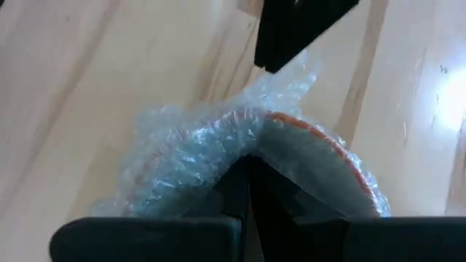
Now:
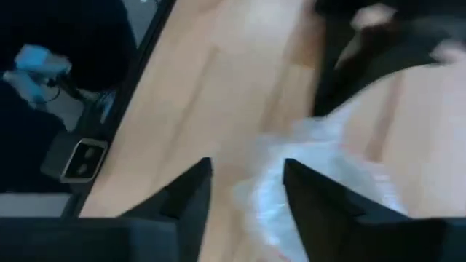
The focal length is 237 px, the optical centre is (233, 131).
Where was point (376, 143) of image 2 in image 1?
[356, 99]
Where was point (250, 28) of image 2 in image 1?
out of view
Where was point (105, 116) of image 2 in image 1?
out of view
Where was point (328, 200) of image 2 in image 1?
on the gripper
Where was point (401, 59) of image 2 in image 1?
moved
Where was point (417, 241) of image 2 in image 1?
on the gripper
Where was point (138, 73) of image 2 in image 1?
out of view
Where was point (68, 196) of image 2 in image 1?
out of view
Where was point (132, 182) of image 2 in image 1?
out of view
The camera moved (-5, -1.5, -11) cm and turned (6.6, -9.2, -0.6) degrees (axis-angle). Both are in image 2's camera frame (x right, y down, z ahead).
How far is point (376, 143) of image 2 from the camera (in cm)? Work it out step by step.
Same point in image 1: (356, 99)
Lens distortion: small
Without the rotation = (356, 99) rotated by (-6.6, 9.2, 0.6) degrees = (408, 126)
Disparity in x = 408 − 376 = 32 px
Pixels from centre = 408 − 233 = 175 px
Depth = (focal length × move right − pixels from centre × move ahead) / disparity = (237 × (-5) − 175 × (-11)) / 32 = (-1185 − (-1925)) / 32 = 740 / 32 = 23.1 cm
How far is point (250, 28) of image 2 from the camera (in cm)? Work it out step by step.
Same point in image 1: out of view, so can't triangulate
Estimated depth ≈ 26.0 cm
